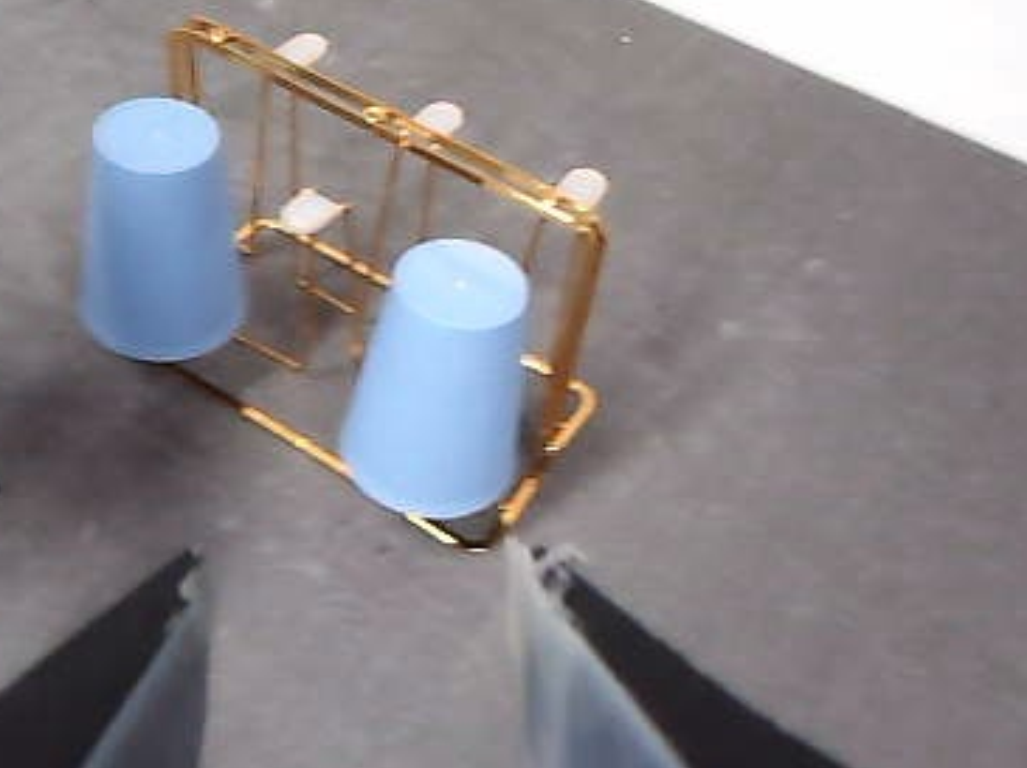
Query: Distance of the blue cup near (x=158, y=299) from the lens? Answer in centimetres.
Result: 56.5 centimetres
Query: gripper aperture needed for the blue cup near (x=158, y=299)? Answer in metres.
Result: 0.064 metres
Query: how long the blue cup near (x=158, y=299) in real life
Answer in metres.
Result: 0.119 metres
